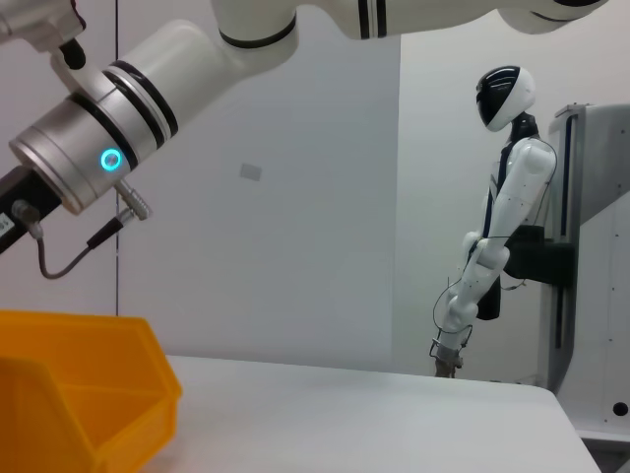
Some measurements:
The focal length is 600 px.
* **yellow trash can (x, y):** (88, 394)
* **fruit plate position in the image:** no fruit plate in view
